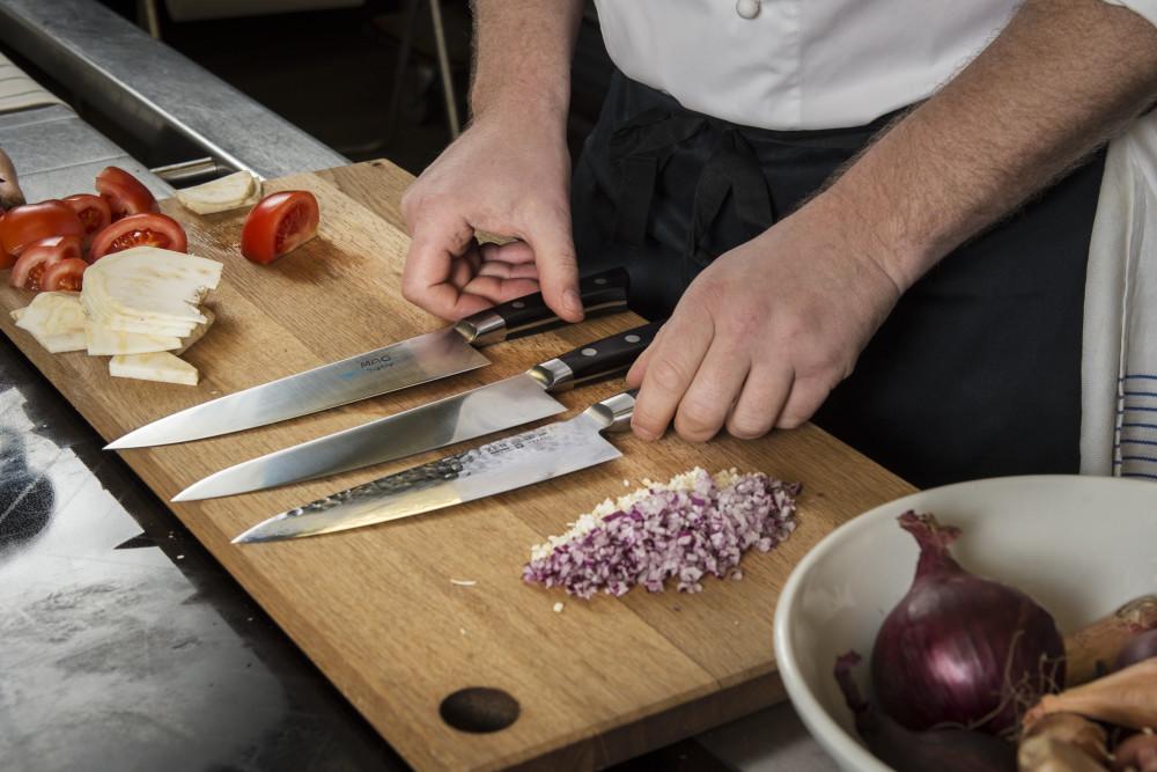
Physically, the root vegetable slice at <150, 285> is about 0.08 m in length.
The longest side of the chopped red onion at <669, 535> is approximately 0.15 m.
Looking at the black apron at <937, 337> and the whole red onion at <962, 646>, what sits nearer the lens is the whole red onion.
